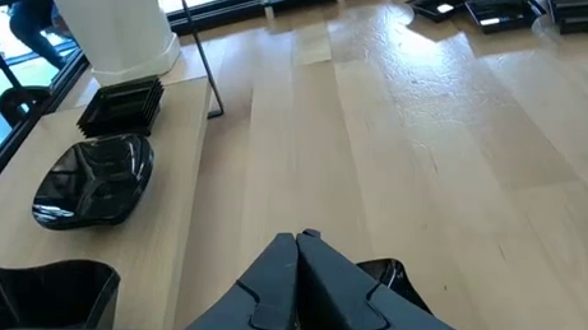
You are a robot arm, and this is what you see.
The image puts the surface at (494, 36) at a depth of 0.461m.
The white tapered plant pot at (111, 15) and the surface at (237, 310) sit about 0.523m from each other.
The camera's distance to the white tapered plant pot at (111, 15) comes out to 0.493m.
